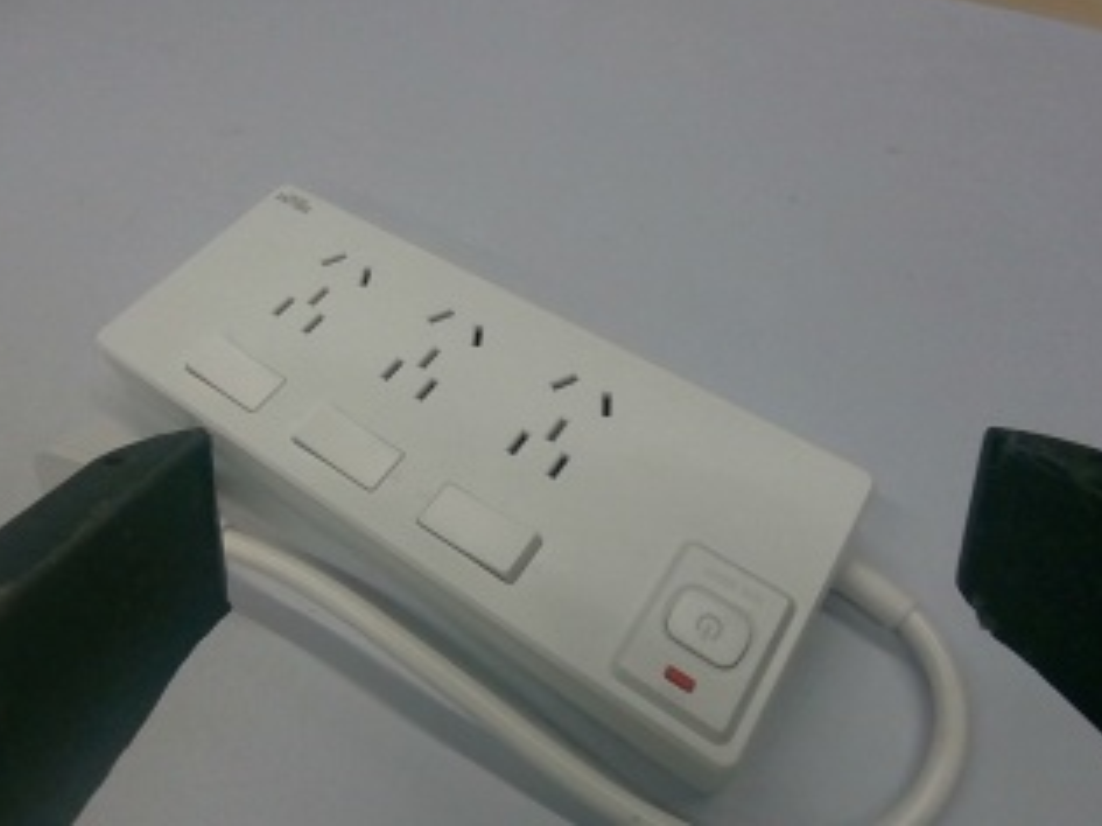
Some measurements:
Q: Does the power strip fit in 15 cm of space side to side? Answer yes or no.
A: Yes
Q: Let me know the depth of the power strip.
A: About 18.8 cm
